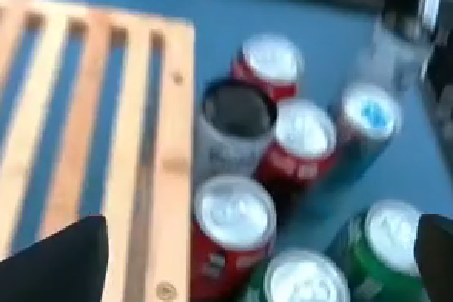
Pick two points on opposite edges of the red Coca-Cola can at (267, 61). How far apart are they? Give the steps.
Physical size ≈ 5.6 cm
Endpoints: (241, 46), (298, 80)
Size in the image = sqrt((298 - 241)^2 + (80 - 46)^2) = 66 px
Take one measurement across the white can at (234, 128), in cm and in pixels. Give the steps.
Physical size ≈ 6.5 cm
Endpoints: (231, 173), (239, 81)
Size in the image = sqrt((239 - 231)^2 + (173 - 81)^2) = 92 px
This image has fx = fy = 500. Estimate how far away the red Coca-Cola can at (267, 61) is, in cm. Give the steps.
Distance from the camera = focal length * physical size / size in the image = 500 * 5.6 / 66 = 42.4 cm
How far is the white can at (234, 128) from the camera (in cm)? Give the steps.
Distance from the camera = focal length * physical size / size in the image = 500 * 6.5 / 92 = 35.3 cm
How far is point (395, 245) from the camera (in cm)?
33.9
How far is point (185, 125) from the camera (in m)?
0.296
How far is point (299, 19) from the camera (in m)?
0.670
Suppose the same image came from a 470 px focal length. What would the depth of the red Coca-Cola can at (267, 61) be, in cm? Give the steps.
Distance from the camera = focal length * physical size / size in the image = 470 * 5.6 / 66 = 39.9 cm
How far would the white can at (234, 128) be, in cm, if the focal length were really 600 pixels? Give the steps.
Distance from the camera = focal length * physical size / size in the image = 600 * 6.5 / 92 = 42.4 cm
